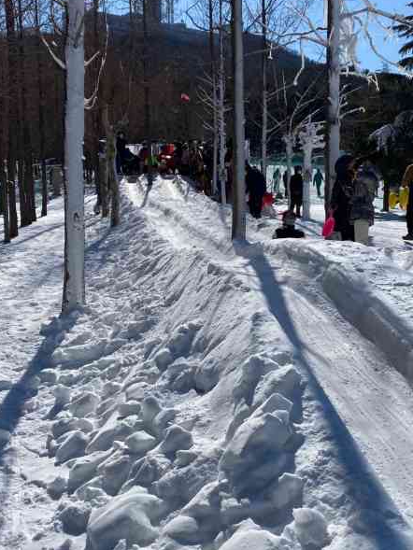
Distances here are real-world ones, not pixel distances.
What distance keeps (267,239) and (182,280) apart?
454 centimetres

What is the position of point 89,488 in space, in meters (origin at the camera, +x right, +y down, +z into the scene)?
(-0.73, 1.33, 4.11)

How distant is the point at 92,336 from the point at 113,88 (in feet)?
55.0

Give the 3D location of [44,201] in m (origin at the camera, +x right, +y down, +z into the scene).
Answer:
(-7.51, -3.41, 31.35)

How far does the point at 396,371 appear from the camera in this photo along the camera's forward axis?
465 centimetres

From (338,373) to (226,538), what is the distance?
1.83 m

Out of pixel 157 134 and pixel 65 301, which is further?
pixel 157 134

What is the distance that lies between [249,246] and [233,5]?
405 centimetres

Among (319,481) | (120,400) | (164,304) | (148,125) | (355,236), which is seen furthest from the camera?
(148,125)

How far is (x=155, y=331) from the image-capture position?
6917mm

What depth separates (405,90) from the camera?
102ft

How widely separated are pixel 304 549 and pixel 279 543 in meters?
0.12

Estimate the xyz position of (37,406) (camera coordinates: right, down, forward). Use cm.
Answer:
(-148, 116, 587)

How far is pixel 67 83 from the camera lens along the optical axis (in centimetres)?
885

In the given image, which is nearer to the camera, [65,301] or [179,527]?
[179,527]

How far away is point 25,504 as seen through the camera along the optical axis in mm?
4209

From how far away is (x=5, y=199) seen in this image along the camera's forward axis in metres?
20.6

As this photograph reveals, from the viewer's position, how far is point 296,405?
3951mm

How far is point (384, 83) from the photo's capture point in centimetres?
3155

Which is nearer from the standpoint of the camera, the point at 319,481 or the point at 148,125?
the point at 319,481

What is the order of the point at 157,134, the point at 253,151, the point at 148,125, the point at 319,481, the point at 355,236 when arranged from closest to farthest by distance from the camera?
the point at 319,481
the point at 355,236
the point at 148,125
the point at 253,151
the point at 157,134

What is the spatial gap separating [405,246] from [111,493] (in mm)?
5418

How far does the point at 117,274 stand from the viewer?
11420 millimetres
